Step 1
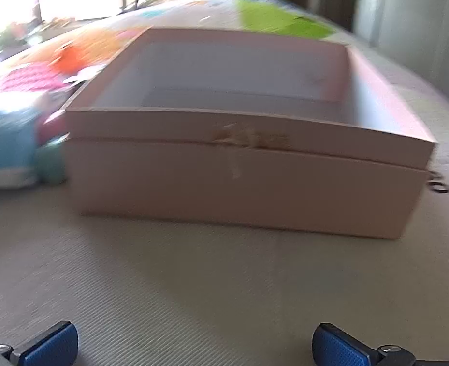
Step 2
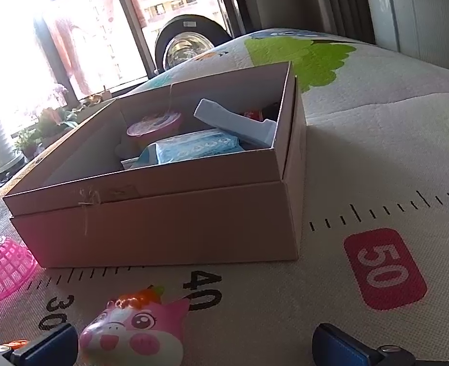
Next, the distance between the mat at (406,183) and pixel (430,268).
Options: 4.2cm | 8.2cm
8.2cm
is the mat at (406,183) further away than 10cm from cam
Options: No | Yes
Yes
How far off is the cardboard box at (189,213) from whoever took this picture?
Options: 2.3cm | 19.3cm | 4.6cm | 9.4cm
19.3cm
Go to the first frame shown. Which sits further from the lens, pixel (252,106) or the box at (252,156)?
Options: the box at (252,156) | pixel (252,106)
pixel (252,106)
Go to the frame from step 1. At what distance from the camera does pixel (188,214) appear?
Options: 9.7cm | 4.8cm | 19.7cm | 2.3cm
19.7cm
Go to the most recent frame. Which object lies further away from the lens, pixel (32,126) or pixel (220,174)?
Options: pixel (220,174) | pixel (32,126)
pixel (32,126)
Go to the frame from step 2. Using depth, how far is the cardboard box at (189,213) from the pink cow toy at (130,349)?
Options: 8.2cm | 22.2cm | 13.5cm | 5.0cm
8.2cm
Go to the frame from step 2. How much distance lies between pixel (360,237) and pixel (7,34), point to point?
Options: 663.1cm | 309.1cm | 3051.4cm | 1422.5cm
309.1cm
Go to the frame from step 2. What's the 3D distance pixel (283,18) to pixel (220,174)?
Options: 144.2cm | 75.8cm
75.8cm
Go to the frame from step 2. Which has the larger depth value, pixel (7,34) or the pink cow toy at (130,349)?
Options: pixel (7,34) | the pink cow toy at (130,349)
pixel (7,34)
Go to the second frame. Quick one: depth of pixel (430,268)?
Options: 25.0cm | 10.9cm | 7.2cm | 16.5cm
16.5cm
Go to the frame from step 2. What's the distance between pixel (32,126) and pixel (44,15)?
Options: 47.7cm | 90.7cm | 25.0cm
90.7cm
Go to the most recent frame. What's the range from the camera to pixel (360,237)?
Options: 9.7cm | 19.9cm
19.9cm
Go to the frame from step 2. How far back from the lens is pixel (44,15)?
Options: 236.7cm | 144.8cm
236.7cm
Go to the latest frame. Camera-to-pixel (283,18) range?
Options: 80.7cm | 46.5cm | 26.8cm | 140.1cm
80.7cm
